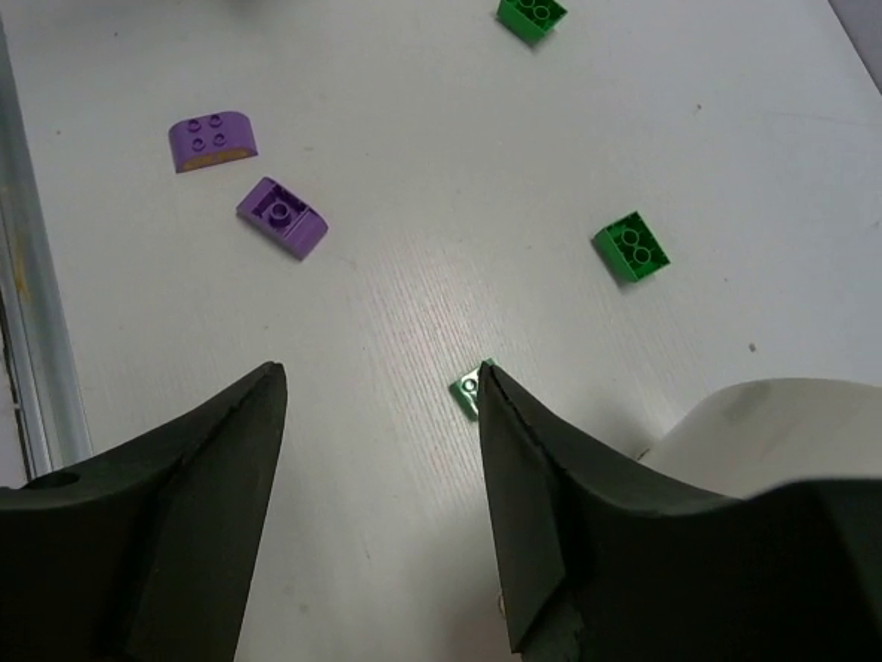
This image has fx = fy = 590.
If the purple lego at (288, 221) and the green brick at (629, 245) are sorted by x with reverse=True, which ends up last, the purple lego at (288, 221) or the green brick at (629, 245)?
[1] the green brick
[2] the purple lego
[2] the purple lego
Judged from the camera's view, is the sentence 'the green brick at (629, 245) is not on the gripper's left' false or true?
[1] false
[2] true
[2] true
If something struck the purple lego at (288, 221) on its right as seen in the photo, would the purple lego at (288, 221) move toward the edge or the middle of the frame?
[1] the middle
[2] the edge
[2] the edge
